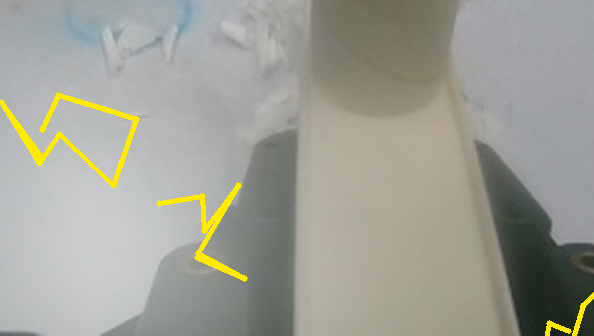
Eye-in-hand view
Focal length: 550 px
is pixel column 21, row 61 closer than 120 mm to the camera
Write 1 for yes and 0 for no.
0
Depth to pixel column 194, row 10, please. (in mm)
around 223 mm
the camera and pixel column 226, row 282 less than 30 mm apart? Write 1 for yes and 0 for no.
0
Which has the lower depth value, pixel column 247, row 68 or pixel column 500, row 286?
pixel column 500, row 286
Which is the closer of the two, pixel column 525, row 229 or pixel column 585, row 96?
pixel column 525, row 229
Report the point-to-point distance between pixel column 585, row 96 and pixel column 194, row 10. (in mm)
around 166 mm
